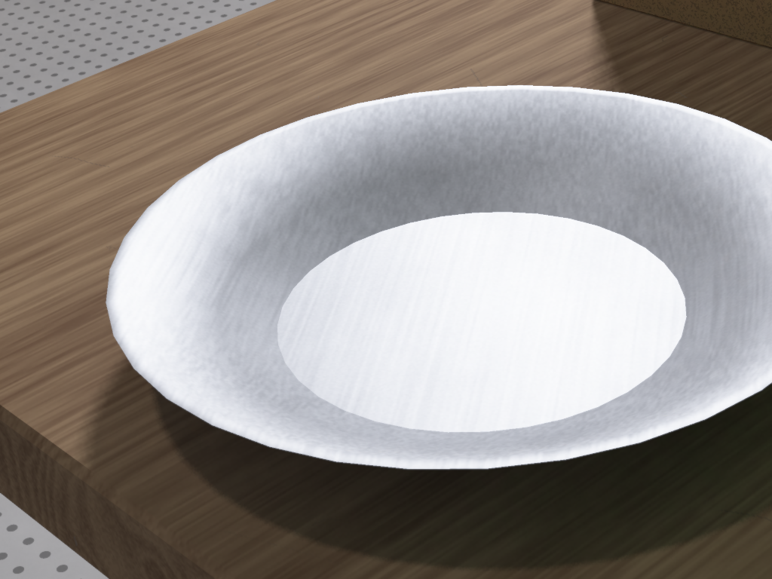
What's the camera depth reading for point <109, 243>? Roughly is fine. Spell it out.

forty-six centimetres

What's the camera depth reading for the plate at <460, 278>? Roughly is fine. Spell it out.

forty-three centimetres

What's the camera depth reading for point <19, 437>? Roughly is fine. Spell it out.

forty centimetres

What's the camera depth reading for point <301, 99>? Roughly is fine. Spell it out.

fifty-three centimetres

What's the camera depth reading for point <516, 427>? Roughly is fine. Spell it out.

thirty-seven centimetres

